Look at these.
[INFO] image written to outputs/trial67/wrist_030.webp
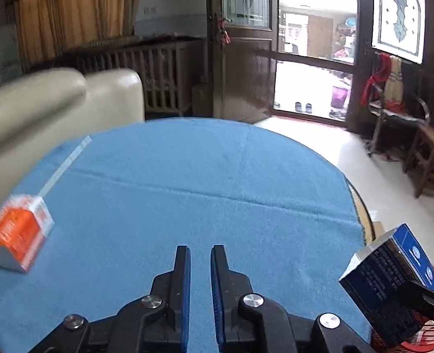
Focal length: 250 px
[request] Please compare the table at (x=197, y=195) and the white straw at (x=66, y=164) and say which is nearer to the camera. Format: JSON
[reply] {"result": "table"}
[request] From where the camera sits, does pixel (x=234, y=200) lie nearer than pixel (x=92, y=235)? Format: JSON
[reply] {"result": false}
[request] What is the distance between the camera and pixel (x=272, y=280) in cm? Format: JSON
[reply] {"result_cm": 33.5}
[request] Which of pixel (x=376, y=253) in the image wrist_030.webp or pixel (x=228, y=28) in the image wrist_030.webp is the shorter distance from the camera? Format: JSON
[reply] {"result": "pixel (x=376, y=253) in the image wrist_030.webp"}
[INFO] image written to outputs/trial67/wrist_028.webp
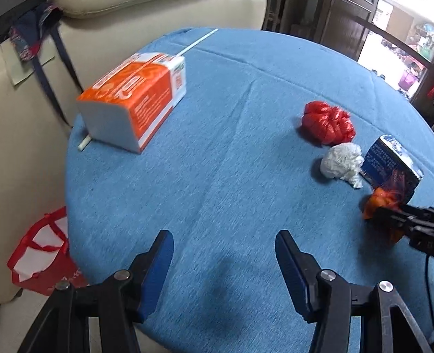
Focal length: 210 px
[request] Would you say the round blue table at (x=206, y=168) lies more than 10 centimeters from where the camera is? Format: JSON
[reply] {"result": true}
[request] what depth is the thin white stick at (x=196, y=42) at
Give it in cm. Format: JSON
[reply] {"result_cm": 46.0}
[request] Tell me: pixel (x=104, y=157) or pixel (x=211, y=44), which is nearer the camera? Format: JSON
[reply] {"result": "pixel (x=104, y=157)"}
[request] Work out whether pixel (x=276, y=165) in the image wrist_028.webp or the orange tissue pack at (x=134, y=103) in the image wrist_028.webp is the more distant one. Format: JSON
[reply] {"result": "pixel (x=276, y=165) in the image wrist_028.webp"}
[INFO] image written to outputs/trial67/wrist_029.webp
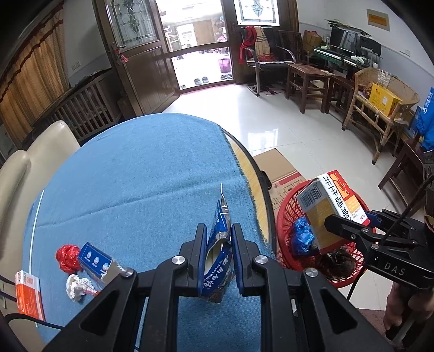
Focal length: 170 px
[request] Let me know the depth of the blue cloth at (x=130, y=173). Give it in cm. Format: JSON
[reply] {"result_cm": 36.2}
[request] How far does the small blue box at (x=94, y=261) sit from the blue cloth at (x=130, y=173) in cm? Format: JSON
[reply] {"result_cm": 23.4}
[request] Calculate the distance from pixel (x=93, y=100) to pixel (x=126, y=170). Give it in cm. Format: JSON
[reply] {"result_cm": 184.4}
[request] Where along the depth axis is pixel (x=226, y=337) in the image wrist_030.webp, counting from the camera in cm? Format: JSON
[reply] {"result_cm": 6.5}
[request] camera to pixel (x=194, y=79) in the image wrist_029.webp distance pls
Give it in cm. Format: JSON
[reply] {"result_cm": 252.7}
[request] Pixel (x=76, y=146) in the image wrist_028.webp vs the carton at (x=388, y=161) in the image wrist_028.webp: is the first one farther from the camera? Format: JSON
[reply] {"result": true}
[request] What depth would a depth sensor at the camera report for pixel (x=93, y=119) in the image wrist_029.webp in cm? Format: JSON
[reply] {"result_cm": 153.5}
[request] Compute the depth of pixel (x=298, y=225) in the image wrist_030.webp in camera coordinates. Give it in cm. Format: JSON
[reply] {"result_cm": 43.3}
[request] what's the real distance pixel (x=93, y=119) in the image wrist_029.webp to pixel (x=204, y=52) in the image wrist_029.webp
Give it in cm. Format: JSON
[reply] {"result_cm": 205.6}
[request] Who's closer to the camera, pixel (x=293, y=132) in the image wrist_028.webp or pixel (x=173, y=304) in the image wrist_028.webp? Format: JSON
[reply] {"result": "pixel (x=173, y=304) in the image wrist_028.webp"}
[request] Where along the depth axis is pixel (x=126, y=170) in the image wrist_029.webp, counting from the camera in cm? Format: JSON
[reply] {"result_cm": 37.3}
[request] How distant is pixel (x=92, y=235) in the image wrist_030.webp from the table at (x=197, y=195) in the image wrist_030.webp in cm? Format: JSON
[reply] {"result_cm": 22.1}
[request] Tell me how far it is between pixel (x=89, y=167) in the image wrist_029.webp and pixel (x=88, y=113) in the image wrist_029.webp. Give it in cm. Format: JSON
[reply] {"result_cm": 176.1}
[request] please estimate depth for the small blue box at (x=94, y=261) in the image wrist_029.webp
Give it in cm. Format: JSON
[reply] {"result_cm": 17.9}
